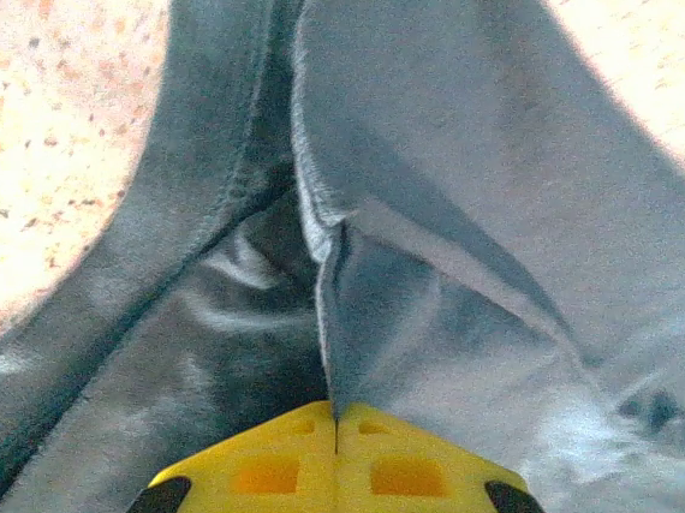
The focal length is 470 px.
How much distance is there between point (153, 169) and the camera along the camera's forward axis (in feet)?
0.423

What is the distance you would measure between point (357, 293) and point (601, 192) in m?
0.117

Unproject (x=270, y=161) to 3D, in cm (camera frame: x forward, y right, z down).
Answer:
(14.0, -2.2, -2.9)

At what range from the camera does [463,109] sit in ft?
0.530

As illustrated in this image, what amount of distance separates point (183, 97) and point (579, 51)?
0.145 metres

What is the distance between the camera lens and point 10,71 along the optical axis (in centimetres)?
11.0

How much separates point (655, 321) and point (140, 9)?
24.5 centimetres

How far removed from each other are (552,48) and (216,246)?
0.137 metres

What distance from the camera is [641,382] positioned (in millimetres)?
228

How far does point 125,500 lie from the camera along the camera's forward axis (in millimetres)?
142

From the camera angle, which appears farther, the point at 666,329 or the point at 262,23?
the point at 666,329

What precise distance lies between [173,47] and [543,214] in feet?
0.475

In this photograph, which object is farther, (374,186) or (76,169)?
(374,186)

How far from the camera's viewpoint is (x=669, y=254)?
0.715 feet

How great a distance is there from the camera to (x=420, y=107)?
0.511 feet

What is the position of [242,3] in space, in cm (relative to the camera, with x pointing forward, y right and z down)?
(12.6, -2.7, -6.9)

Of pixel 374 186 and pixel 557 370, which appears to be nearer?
pixel 374 186

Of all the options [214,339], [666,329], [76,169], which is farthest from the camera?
[666,329]

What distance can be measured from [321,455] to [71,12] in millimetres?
117

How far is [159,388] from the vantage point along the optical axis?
139 mm

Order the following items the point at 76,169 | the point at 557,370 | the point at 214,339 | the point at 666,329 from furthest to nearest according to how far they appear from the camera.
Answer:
the point at 666,329 → the point at 557,370 → the point at 214,339 → the point at 76,169

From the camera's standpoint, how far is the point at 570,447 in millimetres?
225

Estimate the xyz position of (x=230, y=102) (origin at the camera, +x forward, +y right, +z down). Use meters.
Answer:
(0.132, -0.032, -0.044)
